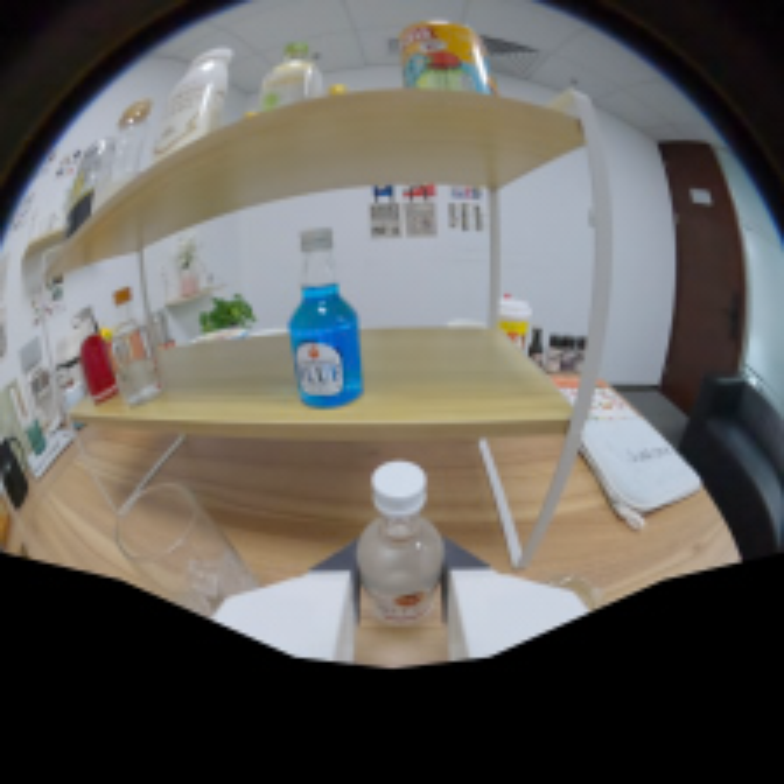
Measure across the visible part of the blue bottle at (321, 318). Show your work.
True span ≈ 3.4 cm
Endpoints: (293, 320), (356, 316)
Span in pixels = √((356 - 293)² + (320 - 316)²) = 63 px
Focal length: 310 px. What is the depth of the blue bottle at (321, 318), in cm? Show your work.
Depth = focal length · true span / span in pixels = 310 · 3.4 / 63 = 16.7 cm
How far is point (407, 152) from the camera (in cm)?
15.7
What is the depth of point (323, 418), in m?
0.164
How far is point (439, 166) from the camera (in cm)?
19.0
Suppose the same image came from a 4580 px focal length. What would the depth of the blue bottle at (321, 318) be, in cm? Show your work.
Depth = focal length · true span / span in pixels = 4580 · 3.4 / 63 = 247.2 cm
